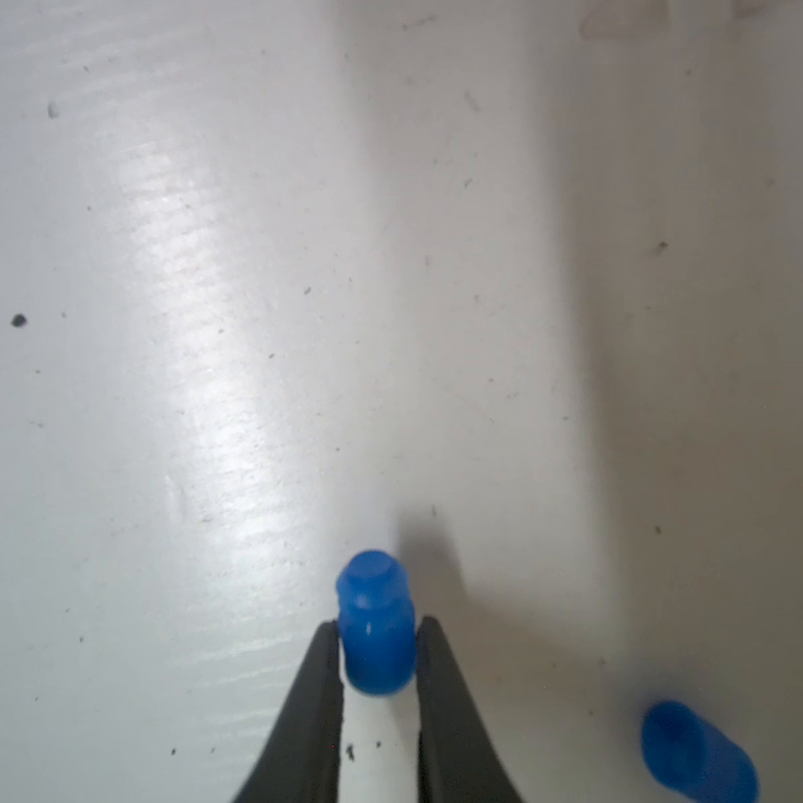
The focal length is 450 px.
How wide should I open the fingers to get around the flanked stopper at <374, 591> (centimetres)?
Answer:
1.5 cm
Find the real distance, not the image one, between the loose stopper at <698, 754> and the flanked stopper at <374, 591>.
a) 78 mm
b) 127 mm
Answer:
a) 78 mm
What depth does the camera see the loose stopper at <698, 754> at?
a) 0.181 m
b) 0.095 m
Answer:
b) 0.095 m
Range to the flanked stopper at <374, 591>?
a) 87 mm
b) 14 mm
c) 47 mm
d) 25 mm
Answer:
a) 87 mm
